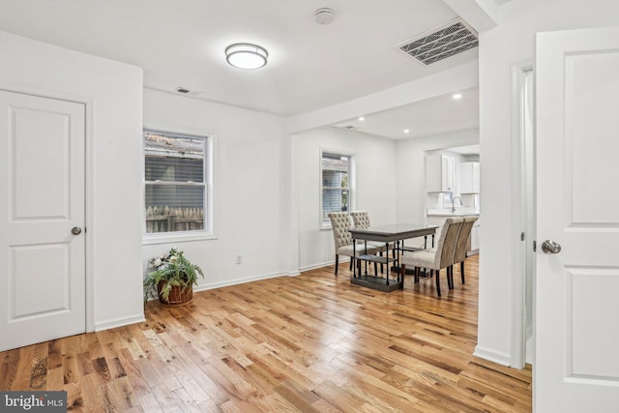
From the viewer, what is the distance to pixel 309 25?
8.27ft

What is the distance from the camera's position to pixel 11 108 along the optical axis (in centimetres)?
267

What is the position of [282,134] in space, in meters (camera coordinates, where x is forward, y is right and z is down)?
(5.27, -0.43, -1.16)

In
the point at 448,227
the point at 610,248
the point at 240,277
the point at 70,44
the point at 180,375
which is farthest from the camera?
the point at 240,277

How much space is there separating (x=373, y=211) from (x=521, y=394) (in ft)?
16.7

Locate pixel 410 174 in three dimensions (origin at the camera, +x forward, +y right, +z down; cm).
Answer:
(724, 224, -71)

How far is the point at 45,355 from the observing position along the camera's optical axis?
2.54 m

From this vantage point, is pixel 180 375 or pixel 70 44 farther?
pixel 70 44

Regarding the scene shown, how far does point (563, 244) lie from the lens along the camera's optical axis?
1.69 meters

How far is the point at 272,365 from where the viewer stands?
7.80ft

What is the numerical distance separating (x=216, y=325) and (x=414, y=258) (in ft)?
8.45

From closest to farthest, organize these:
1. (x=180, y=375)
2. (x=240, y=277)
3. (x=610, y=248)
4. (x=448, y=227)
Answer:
1. (x=610, y=248)
2. (x=180, y=375)
3. (x=448, y=227)
4. (x=240, y=277)

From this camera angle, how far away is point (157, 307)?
3.73 metres

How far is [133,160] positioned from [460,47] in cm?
325

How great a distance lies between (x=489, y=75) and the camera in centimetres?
244

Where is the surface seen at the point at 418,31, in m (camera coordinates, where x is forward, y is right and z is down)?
(2.61, 0.87, -1.40)

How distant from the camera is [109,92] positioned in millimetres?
3119

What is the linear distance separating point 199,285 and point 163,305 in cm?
61

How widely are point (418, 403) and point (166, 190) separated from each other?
3.64m

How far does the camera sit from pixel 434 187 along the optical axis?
7.12 m

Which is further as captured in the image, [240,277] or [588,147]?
[240,277]

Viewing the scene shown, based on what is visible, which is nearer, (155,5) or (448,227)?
(155,5)

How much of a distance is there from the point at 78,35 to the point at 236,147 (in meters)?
2.26
